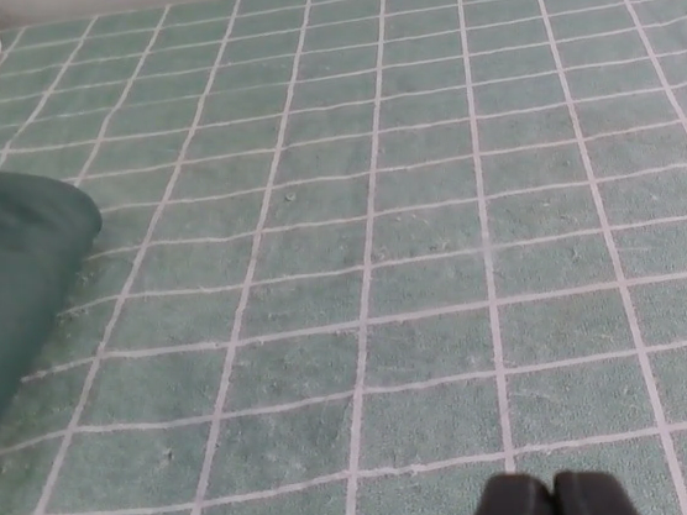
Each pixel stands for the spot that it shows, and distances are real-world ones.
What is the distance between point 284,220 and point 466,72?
154 mm

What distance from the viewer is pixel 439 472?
346 mm

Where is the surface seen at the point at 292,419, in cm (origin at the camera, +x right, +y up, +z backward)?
(-1.7, -5.4, -38.2)

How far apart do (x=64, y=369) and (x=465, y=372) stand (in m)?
0.151

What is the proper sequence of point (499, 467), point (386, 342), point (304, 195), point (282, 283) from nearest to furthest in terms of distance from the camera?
1. point (499, 467)
2. point (386, 342)
3. point (282, 283)
4. point (304, 195)

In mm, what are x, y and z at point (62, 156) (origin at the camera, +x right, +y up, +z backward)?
(-141, 51, -600)

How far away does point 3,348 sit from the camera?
39.9 centimetres

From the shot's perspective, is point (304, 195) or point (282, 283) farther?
point (304, 195)

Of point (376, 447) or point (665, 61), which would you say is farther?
point (665, 61)

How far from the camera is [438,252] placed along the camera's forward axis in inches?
17.70

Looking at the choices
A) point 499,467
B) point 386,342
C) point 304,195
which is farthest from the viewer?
point 304,195

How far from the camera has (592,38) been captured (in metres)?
0.592

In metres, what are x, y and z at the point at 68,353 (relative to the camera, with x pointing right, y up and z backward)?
(-0.101, -0.036, -0.442)

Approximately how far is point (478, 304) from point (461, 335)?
1.9 centimetres

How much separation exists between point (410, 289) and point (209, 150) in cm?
18.0

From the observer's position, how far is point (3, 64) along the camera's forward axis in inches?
28.78

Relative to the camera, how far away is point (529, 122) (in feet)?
1.736

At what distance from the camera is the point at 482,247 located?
1.459 feet

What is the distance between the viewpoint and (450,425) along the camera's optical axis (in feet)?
1.189

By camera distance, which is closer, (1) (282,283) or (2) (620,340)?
(2) (620,340)

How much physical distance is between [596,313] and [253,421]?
0.125 metres

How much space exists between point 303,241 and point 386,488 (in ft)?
0.517

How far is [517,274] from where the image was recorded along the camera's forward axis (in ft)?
1.391
